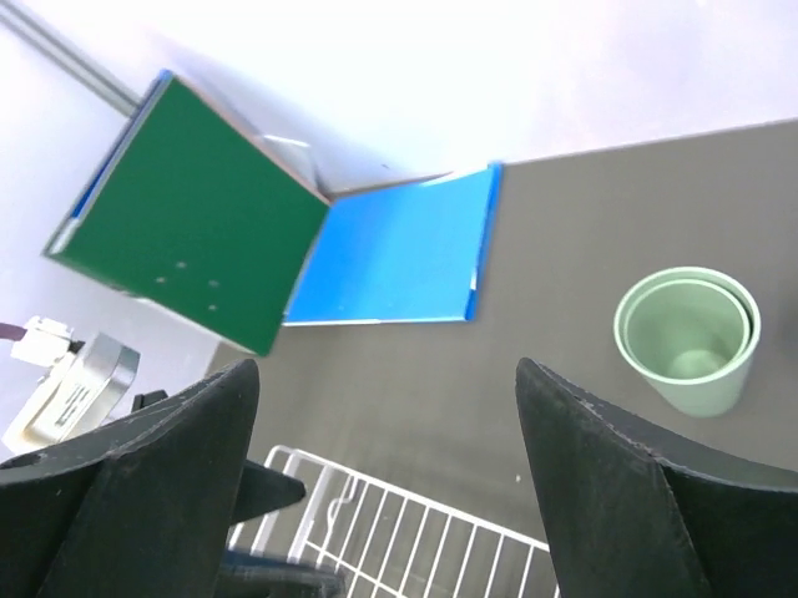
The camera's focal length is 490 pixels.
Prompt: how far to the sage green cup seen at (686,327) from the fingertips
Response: 352 mm

